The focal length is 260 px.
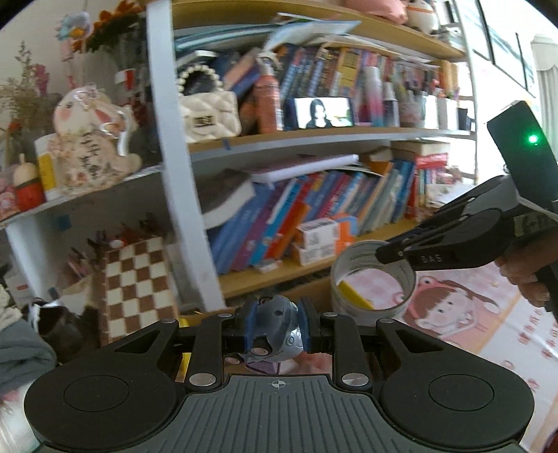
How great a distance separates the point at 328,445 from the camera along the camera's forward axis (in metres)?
0.038

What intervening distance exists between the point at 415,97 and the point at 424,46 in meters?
0.240

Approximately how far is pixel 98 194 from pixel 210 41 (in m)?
0.496

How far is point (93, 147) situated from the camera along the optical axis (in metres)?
0.309

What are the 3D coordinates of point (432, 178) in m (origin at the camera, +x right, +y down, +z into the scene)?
(0.518, -0.211, 0.761)

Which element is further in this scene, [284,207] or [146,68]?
[284,207]

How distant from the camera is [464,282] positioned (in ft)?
1.578

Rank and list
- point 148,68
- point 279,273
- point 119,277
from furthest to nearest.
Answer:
point 279,273 > point 119,277 > point 148,68

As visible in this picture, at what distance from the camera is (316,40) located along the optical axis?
0.439 metres

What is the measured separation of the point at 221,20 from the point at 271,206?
0.427 metres

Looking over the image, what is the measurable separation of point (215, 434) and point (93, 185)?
1.396 ft

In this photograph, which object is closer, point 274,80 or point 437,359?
point 437,359

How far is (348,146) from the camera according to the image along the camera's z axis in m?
0.763

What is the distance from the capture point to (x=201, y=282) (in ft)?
1.508

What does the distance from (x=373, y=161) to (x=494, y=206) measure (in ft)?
2.001

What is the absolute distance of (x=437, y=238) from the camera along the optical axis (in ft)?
0.530

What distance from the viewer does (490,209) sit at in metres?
0.136

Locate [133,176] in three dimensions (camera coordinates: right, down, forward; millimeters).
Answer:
(-264, -116, 406)

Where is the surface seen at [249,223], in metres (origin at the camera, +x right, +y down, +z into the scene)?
(-0.066, -0.037, 0.557)

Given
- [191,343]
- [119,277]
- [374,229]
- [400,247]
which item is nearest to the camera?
[191,343]

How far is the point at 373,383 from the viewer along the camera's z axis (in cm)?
5.8

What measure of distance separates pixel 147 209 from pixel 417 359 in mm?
708
